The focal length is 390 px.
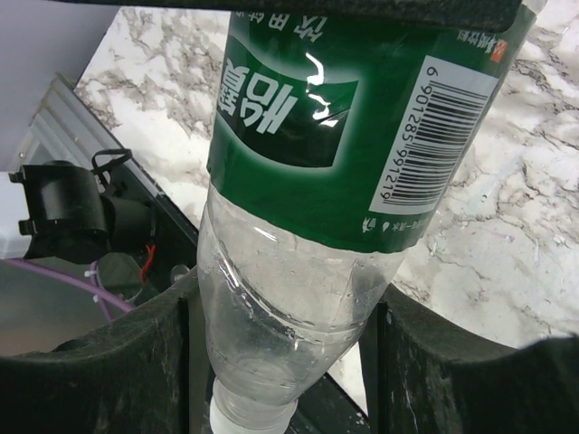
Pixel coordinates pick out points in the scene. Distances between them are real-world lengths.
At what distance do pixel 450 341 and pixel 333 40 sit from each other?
5.8 centimetres

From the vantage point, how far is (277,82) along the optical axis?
0.239 ft

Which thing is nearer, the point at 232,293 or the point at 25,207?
the point at 232,293

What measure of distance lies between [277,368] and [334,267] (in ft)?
0.122

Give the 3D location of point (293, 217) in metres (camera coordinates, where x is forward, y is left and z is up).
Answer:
(0.081, -0.001, 0.000)

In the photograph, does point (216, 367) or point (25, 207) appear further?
point (25, 207)

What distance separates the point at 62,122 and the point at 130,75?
140mm

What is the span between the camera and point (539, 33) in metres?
0.301

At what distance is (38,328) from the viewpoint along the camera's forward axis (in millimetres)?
560

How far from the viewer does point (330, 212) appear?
79 millimetres

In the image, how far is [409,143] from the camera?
0.073m

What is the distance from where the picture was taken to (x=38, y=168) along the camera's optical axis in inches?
13.90

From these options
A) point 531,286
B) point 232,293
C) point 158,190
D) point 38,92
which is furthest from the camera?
point 38,92

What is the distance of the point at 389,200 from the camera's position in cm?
7.8

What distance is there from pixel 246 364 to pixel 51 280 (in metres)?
0.554

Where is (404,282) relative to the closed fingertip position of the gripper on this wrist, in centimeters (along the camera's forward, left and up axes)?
(18.6, -10.1, -3.7)

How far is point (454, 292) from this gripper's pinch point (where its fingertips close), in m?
0.220

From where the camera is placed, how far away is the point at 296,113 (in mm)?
73

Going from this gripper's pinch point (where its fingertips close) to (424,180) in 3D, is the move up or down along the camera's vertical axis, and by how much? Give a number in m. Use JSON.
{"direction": "up", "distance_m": 0.027}

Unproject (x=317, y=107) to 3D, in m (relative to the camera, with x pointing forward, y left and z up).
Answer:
(0.072, -0.005, 0.020)

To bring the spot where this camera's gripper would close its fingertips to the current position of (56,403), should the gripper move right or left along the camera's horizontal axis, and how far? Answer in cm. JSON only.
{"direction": "left", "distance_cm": 2.9}

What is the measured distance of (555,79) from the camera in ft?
0.965

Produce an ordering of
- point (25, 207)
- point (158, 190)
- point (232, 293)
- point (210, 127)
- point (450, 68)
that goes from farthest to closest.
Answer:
point (158, 190) → point (210, 127) → point (25, 207) → point (232, 293) → point (450, 68)

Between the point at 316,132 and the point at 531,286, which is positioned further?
the point at 531,286

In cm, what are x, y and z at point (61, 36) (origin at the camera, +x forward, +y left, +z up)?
(55.6, 31.9, 25.2)

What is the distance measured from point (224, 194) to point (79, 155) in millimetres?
540

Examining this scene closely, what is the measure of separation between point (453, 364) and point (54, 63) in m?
0.682
